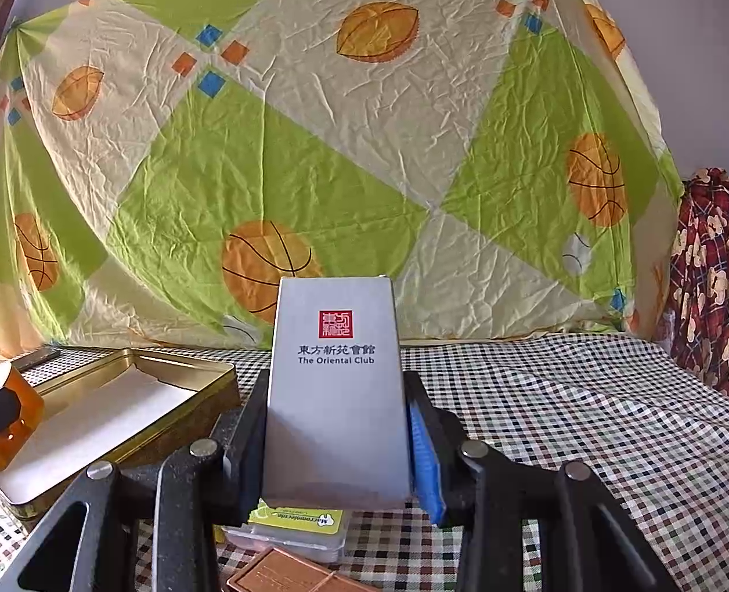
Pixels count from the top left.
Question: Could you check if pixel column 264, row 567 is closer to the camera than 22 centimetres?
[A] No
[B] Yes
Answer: [B]

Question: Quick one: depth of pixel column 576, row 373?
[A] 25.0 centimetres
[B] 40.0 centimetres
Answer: [B]

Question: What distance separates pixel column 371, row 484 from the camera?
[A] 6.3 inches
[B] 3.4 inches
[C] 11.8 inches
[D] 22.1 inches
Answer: [B]

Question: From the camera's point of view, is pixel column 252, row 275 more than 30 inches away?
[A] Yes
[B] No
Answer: [B]

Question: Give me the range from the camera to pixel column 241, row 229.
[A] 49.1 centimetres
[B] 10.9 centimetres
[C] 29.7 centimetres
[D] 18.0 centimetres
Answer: [A]

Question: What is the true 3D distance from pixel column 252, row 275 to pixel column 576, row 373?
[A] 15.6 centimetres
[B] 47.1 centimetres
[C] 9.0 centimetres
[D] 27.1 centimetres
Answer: [B]

